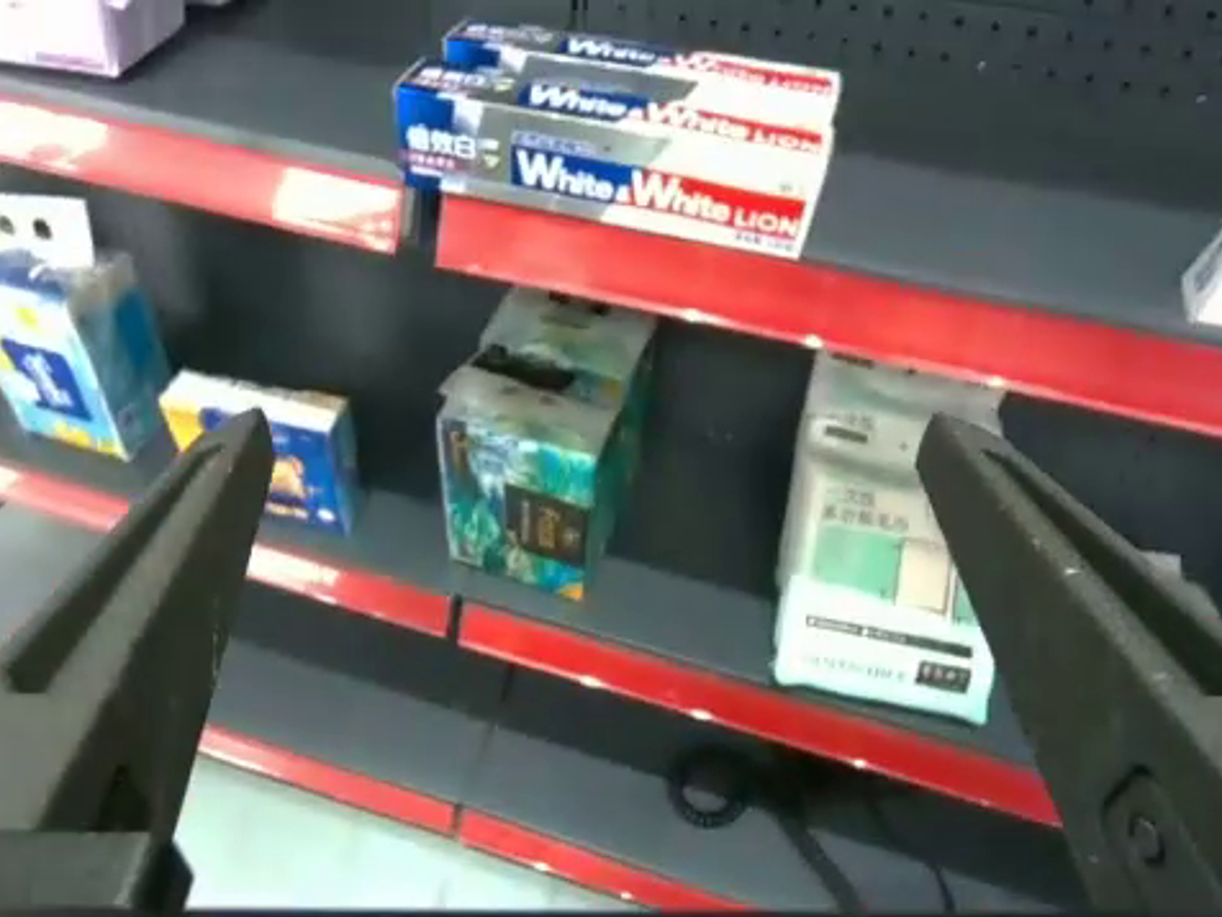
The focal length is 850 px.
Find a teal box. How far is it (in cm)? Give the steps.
Pixel: (62, 324)
Opposite edges: (31, 256), (123, 459)
Size in the image = √((123 − 31)² + (459 − 256)²) = 223 px
Actual size ≈ 19.8 cm
Depth = focal length × actual size / size in the image = 850 × 19.8 / 223 = 75.5 cm
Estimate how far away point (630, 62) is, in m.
0.469
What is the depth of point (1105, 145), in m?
0.549
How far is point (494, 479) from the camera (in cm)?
66.7
